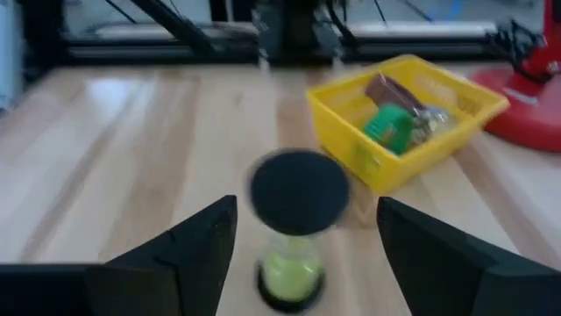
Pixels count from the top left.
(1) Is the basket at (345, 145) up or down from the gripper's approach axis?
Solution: down
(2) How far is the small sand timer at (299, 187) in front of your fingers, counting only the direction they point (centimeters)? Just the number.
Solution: 1.5
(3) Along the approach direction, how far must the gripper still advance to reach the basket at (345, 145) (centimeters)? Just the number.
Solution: 14.2
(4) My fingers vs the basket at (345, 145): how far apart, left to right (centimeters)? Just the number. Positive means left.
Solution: -4.6
